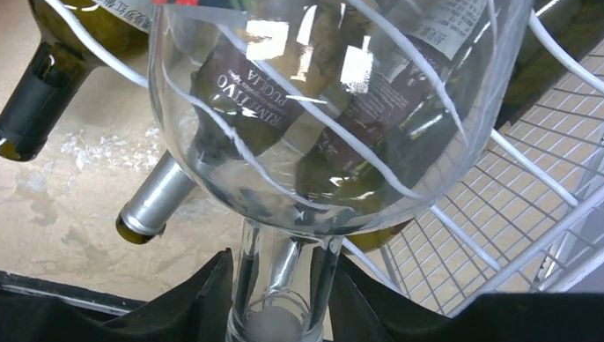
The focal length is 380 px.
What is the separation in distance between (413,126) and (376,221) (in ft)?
0.085

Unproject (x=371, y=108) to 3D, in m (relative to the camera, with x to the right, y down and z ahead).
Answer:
(0.015, -0.013, 0.082)

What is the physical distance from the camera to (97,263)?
0.310 meters

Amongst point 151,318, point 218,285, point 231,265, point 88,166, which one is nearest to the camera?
point 151,318

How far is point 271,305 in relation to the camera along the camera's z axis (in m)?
0.116

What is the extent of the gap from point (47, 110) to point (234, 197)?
0.182 m

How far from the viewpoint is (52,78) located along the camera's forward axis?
0.208 m

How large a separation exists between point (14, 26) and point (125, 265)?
0.195 metres

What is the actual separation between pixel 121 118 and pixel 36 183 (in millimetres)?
90

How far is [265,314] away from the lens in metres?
0.116

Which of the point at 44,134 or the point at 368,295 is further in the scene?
the point at 44,134

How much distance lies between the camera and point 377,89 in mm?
81

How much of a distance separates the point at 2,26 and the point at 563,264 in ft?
1.152

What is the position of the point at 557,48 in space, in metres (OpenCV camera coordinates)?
(0.102, -0.049, 0.154)

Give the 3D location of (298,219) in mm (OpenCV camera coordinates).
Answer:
(-1, 12, 96)

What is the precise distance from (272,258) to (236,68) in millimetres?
55

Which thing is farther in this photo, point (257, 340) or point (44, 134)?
point (44, 134)

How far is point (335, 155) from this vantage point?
0.087 meters

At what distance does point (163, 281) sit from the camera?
1.034 feet

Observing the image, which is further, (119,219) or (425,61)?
(119,219)

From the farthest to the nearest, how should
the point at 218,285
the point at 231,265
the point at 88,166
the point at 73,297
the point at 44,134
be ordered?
the point at 73,297 → the point at 88,166 → the point at 44,134 → the point at 231,265 → the point at 218,285

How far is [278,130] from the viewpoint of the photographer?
0.087 metres

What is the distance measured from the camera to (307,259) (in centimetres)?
11.1
